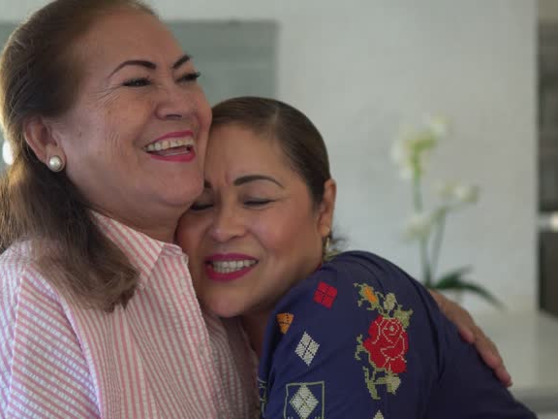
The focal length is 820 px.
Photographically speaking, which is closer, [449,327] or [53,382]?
[53,382]

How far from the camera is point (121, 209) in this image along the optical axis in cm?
116

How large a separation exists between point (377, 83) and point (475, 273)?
0.62 m

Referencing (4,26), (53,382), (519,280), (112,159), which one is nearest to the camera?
(53,382)

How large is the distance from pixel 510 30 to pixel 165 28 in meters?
1.39

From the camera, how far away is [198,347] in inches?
44.0

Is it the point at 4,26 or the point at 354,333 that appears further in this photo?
the point at 4,26

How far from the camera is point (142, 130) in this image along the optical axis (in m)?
1.12

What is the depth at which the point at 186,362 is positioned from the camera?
43.8 inches

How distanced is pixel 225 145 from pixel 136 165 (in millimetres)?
156

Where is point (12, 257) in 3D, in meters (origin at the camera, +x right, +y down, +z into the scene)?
(-0.33, 0.06, 1.01)

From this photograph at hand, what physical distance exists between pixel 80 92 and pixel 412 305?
523mm

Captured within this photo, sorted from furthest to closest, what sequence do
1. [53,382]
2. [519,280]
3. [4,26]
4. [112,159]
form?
1. [519,280]
2. [4,26]
3. [112,159]
4. [53,382]

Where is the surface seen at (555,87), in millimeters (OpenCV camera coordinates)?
(1049, -461, 3128)

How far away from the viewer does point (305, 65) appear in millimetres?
2200

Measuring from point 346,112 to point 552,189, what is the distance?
132 cm

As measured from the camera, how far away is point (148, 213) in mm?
1158

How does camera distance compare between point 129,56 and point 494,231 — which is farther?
point 494,231

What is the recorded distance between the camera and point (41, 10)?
1122 mm

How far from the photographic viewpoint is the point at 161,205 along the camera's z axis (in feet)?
3.72

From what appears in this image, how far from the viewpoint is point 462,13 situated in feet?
7.45

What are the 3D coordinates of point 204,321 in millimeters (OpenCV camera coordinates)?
(-110, 165, 1216)

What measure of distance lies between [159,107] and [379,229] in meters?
1.27
